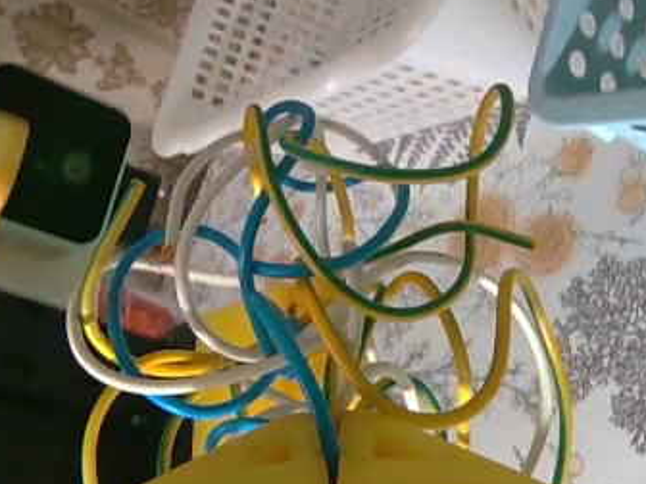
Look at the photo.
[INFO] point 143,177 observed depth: 215 mm
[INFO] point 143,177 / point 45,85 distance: 38 mm
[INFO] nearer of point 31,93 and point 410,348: point 31,93
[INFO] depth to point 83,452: 153 mm
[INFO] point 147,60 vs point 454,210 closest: point 454,210
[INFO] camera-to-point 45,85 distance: 194 mm
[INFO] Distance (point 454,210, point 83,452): 256 mm
